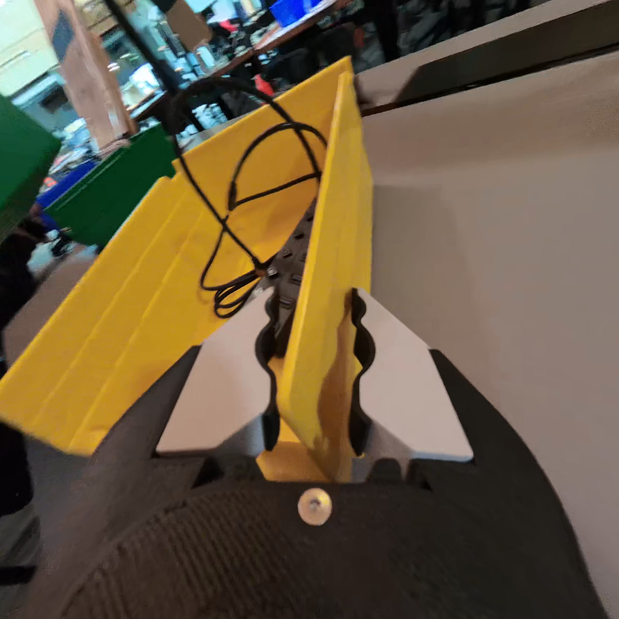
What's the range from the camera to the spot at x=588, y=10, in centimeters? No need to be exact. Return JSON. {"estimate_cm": 29}
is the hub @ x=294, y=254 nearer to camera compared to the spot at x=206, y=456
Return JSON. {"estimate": false}
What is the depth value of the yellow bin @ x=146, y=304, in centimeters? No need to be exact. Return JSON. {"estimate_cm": 24}
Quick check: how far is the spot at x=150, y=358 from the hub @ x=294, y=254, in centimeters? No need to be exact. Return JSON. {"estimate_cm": 15}
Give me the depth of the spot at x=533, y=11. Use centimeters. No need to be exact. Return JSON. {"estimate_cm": 35}
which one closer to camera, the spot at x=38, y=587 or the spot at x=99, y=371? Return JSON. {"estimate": "spot at x=38, y=587"}
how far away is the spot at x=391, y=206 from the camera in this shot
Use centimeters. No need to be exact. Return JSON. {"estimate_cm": 26}
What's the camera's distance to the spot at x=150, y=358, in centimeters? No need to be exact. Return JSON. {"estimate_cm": 23}
